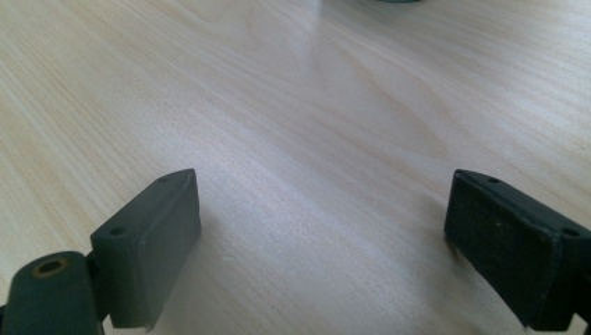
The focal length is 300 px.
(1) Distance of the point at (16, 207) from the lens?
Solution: Roughly 10.9 cm.
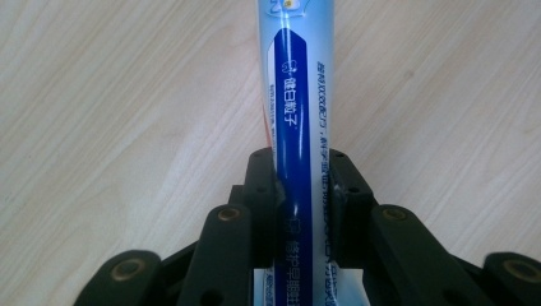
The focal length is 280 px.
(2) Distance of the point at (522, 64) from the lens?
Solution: Roughly 17.6 cm.
